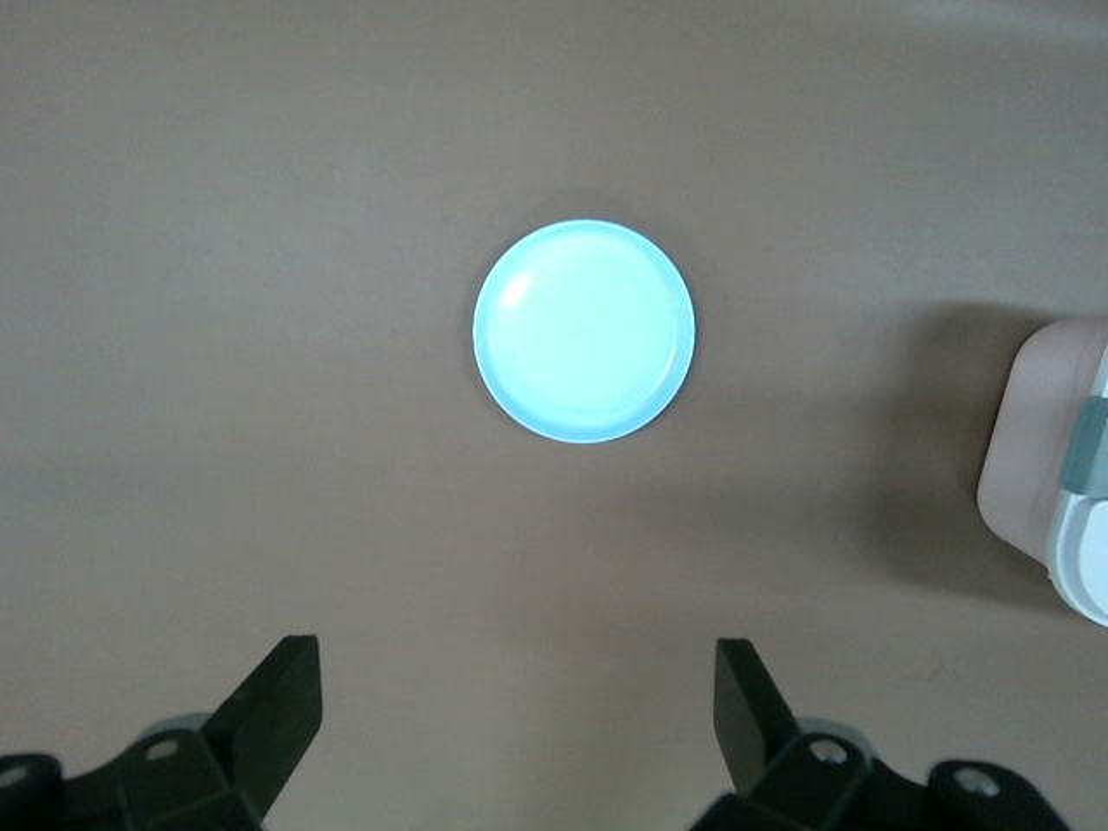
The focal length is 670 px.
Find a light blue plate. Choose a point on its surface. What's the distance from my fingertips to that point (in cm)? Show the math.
Where the fingertips would meet: at (517, 676), depth ≈ 16.4 cm
Light blue plate: at (582, 319), depth ≈ 57.6 cm
Ahead = object depth - fingertip depth = 57.6 - 16.4 = 41.2 cm
Right of the fingertips ≈ 3.0 cm
Down from the fingertips ≈ -15.1 cm
Distance = √(ahead² + right² + down²) = √(41.2² + 3.0² + (-15.1)²) = 44.0 cm
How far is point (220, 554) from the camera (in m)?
0.62
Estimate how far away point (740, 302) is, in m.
0.58
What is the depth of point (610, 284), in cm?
57.1
